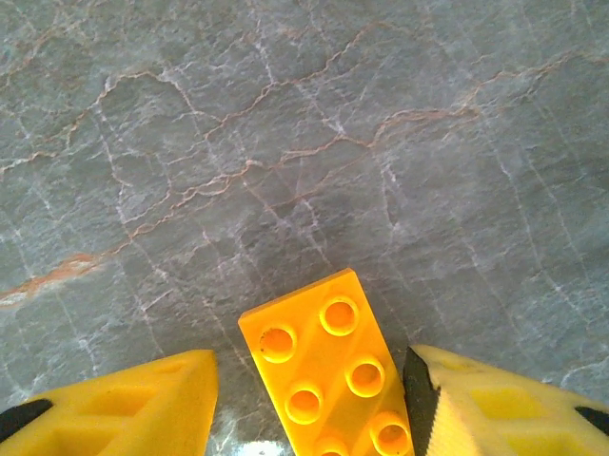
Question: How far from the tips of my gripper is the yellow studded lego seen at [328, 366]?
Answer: Distance is 7 mm.

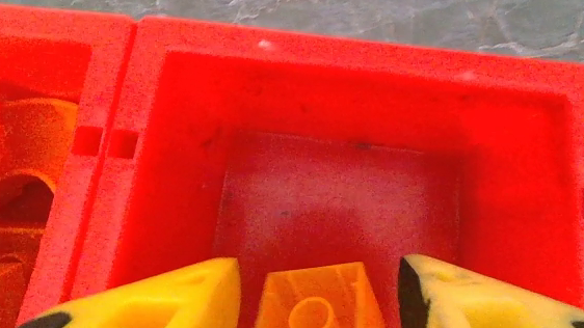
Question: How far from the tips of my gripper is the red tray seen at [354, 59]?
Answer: Distance is 53 mm.

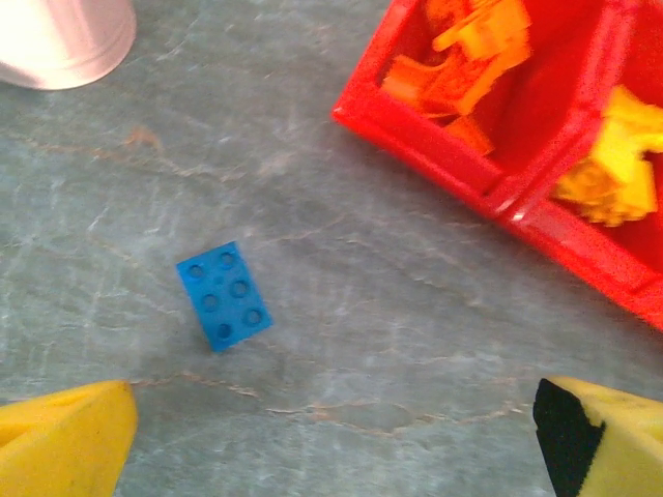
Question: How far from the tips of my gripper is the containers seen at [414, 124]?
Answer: Distance is 179 mm.

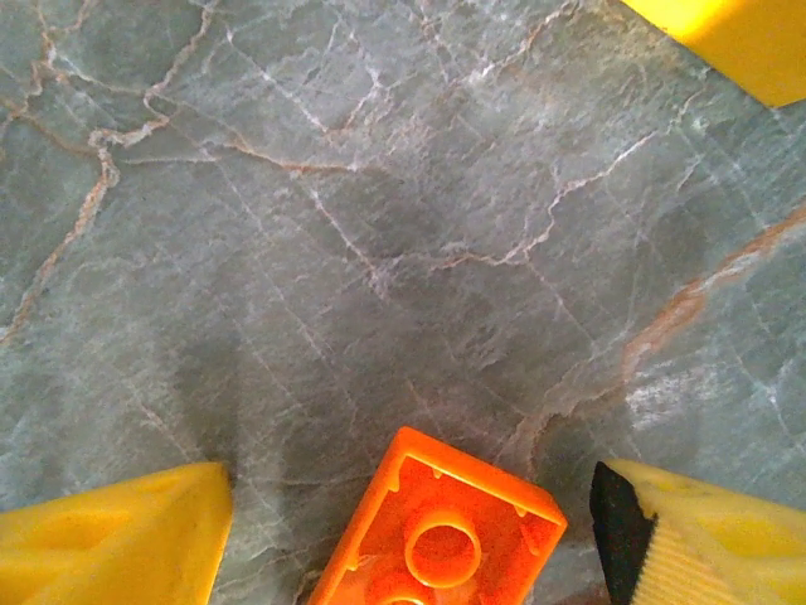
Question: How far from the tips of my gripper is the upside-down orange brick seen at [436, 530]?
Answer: Distance is 10 mm.

